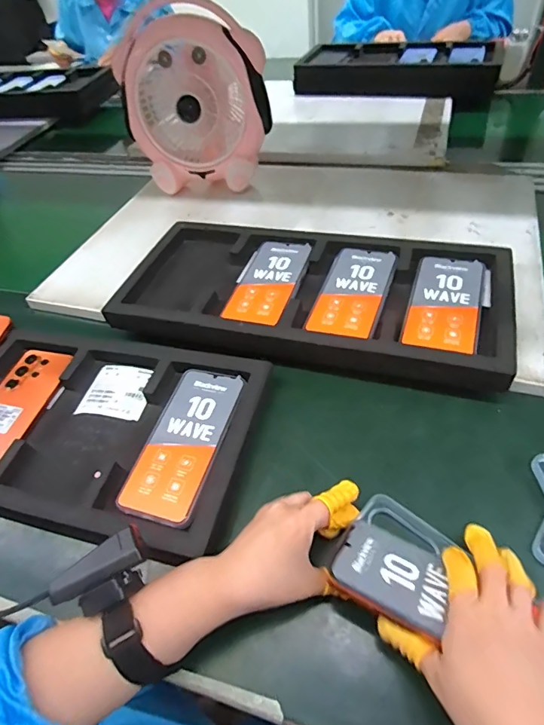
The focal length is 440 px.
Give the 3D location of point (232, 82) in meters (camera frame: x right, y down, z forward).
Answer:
(-0.069, -0.491, 0.767)

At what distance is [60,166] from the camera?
1.09 metres

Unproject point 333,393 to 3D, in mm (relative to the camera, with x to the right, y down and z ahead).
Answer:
(68, 35, 487)

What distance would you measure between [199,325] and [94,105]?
1117 millimetres

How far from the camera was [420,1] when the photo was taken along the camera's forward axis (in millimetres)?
1321

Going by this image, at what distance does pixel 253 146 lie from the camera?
76.6 centimetres

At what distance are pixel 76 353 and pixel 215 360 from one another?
0.18 meters

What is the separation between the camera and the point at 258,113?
2.414ft

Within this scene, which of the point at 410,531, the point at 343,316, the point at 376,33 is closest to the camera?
the point at 410,531

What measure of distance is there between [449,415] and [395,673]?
0.24 m

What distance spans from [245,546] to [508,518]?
230 mm

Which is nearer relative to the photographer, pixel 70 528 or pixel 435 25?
pixel 70 528

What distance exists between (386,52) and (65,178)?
901 millimetres

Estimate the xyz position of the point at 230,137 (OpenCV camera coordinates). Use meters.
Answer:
(-0.078, -0.430, 0.835)

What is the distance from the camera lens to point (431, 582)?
0.34 meters

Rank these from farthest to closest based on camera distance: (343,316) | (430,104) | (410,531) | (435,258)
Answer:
1. (430,104)
2. (435,258)
3. (343,316)
4. (410,531)

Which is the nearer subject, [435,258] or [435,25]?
[435,258]

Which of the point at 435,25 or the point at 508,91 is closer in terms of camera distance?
the point at 508,91

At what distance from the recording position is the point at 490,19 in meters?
1.32

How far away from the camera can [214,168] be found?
0.79m

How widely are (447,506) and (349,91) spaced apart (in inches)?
42.67

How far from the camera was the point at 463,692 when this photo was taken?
0.26 meters

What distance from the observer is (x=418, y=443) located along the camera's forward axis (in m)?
0.44
